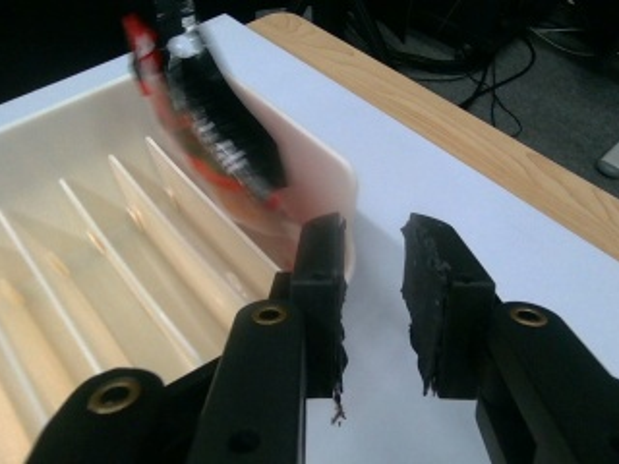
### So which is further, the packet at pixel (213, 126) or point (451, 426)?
Point (451, 426) is the farther one.

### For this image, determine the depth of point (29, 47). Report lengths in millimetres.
Roughly 785 millimetres from the viewpoint.

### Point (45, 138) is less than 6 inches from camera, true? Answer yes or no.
No.

